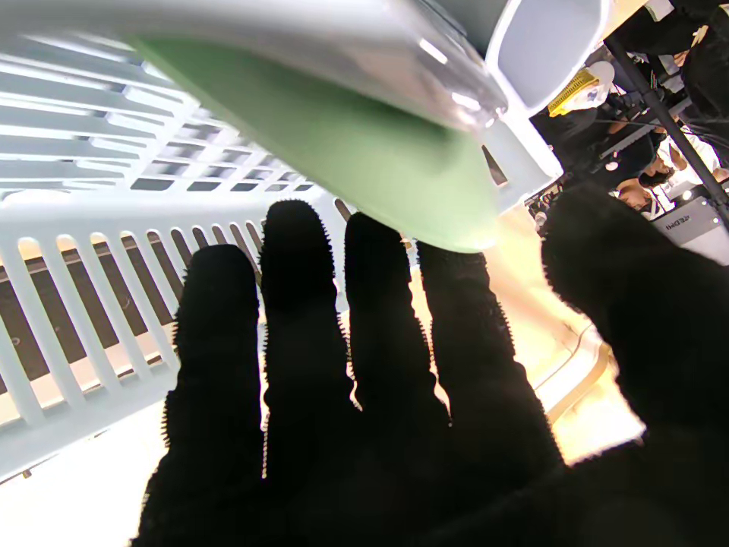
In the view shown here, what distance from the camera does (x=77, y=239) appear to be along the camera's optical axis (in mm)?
291

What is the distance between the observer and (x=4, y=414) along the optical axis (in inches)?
8.88

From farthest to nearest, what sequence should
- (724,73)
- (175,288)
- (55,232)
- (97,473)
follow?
(97,473), (175,288), (55,232), (724,73)

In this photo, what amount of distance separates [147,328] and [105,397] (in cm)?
5.7

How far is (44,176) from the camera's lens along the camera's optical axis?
246 mm

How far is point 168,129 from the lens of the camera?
0.883ft

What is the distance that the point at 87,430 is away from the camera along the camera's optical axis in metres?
0.25

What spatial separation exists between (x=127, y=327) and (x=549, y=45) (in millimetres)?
323

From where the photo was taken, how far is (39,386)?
24.8 centimetres

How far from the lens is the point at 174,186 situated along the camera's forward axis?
32.9 cm

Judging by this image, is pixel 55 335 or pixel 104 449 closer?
pixel 55 335

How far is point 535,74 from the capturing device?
9.80 inches

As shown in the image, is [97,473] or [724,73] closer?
[724,73]

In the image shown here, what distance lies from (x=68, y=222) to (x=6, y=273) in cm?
4.9

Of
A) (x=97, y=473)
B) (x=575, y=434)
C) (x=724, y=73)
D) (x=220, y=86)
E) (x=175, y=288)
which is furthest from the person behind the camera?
(x=575, y=434)

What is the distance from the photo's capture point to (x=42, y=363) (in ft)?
0.83

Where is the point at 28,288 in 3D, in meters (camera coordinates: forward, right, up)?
(0.257, -0.199, -0.009)

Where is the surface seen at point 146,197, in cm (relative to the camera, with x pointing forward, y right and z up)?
(32.2, -16.4, 5.8)

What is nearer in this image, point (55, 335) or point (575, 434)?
point (55, 335)

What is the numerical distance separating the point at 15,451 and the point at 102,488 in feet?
0.73

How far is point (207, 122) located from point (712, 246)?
1.42 metres

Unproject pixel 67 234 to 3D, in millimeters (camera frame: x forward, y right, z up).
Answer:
(287, -198, 26)

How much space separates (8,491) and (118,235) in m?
0.25
